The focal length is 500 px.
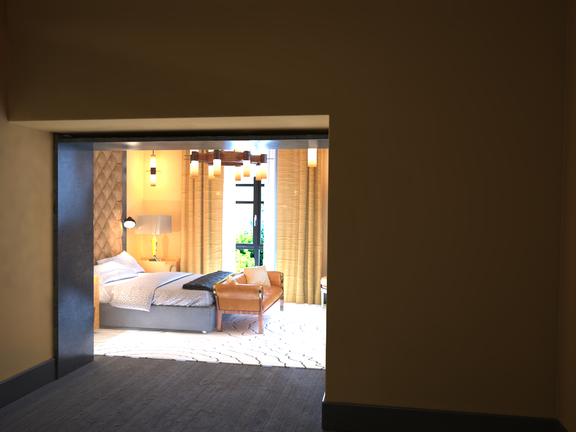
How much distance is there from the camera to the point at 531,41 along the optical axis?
127 inches

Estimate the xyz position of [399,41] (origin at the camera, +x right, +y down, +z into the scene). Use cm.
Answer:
(75, -124, 335)

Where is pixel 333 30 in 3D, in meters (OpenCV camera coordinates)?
(0.31, -1.34, 3.43)

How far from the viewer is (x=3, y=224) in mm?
3822

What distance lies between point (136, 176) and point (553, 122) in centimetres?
687

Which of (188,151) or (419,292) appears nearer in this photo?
(419,292)

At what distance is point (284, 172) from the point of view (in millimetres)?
8219

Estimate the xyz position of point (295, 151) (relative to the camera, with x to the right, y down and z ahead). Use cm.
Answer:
(12, -124, 819)

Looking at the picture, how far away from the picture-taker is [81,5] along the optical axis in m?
3.73

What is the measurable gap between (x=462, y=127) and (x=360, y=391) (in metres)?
1.92

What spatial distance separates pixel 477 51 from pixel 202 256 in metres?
6.13

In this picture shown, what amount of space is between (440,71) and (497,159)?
2.28ft

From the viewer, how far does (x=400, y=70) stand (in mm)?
3360

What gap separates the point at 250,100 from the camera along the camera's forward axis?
354 centimetres

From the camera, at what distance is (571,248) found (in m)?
3.06

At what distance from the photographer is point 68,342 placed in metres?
4.61

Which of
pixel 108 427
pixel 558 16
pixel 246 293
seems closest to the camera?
pixel 558 16

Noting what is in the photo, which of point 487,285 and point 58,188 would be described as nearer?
point 487,285

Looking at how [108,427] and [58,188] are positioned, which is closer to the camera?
[108,427]

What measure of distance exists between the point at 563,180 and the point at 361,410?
203cm

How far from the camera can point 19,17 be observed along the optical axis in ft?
12.5

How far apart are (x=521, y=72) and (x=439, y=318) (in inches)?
66.8

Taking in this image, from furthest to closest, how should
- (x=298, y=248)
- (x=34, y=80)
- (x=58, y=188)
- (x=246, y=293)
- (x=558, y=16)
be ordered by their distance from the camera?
1. (x=298, y=248)
2. (x=246, y=293)
3. (x=58, y=188)
4. (x=34, y=80)
5. (x=558, y=16)
